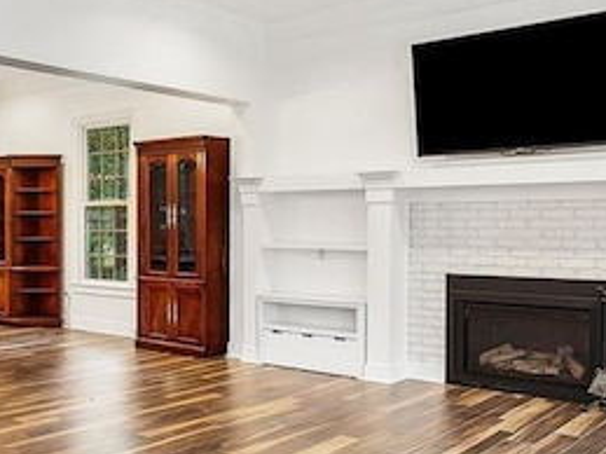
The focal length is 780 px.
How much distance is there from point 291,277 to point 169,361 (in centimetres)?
135

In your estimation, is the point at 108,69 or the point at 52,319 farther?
the point at 52,319

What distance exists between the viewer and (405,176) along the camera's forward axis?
20.8 feet

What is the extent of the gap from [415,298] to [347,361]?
0.75m

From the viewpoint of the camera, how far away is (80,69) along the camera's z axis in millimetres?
5353

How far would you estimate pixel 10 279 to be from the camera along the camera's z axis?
9.04 metres

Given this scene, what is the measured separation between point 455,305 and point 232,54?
2783 millimetres

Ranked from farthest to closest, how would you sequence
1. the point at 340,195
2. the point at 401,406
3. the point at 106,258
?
the point at 106,258
the point at 340,195
the point at 401,406

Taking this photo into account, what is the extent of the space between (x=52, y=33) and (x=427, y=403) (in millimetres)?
3611

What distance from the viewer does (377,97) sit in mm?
6653

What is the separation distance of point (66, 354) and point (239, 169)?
2411 mm

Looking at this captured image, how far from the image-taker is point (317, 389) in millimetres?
5968

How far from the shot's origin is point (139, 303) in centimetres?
779

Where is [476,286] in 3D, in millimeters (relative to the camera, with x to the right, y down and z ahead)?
(1267, 456, 6265)

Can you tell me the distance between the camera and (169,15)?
6166 mm

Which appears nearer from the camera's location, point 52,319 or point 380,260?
point 380,260

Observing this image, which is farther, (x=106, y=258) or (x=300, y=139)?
(x=106, y=258)

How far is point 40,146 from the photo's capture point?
9448 millimetres

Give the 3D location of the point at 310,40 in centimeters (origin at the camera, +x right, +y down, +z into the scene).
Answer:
(3, -161, 697)

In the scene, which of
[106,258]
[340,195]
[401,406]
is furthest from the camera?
[106,258]

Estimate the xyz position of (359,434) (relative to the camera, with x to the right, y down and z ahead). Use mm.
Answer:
(310, 1225, 4743)

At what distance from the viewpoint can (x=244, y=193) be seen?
284 inches

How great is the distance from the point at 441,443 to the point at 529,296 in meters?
1.78
